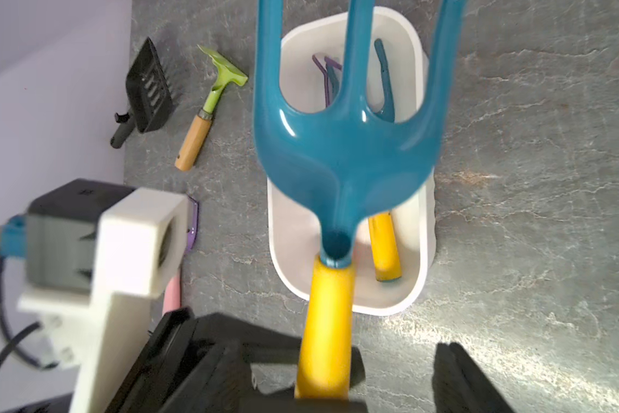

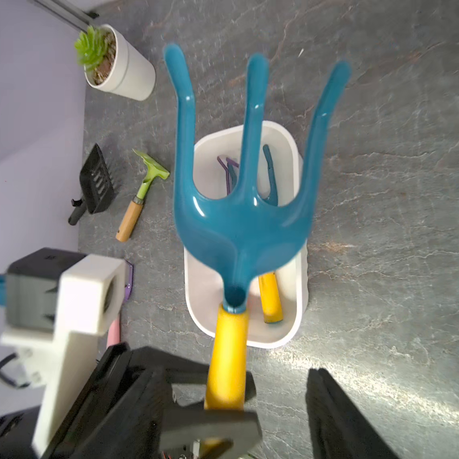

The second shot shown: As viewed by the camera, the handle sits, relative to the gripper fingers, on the left.
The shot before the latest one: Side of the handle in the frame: left.
